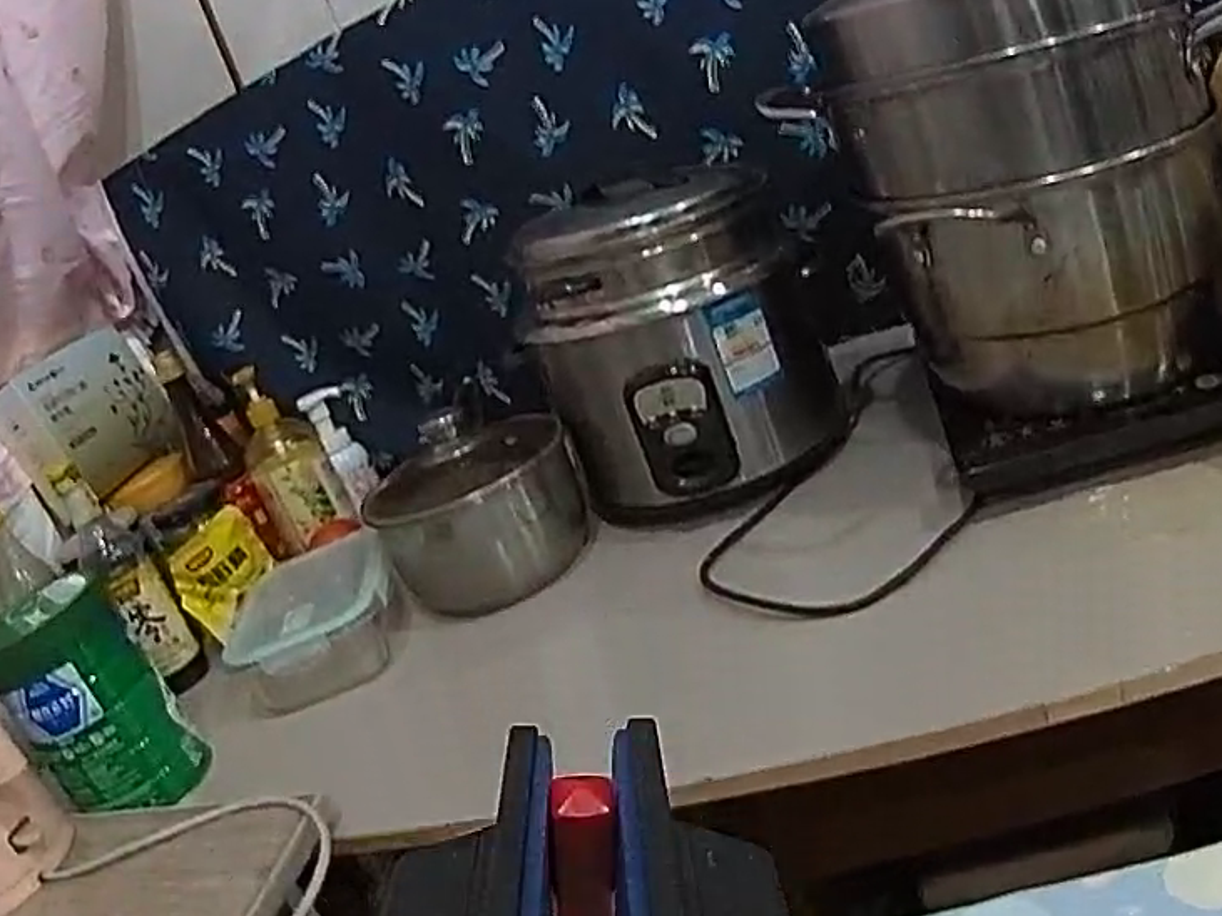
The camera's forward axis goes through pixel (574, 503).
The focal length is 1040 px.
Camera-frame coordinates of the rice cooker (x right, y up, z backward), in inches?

(2.4, 5.5, -30.8)

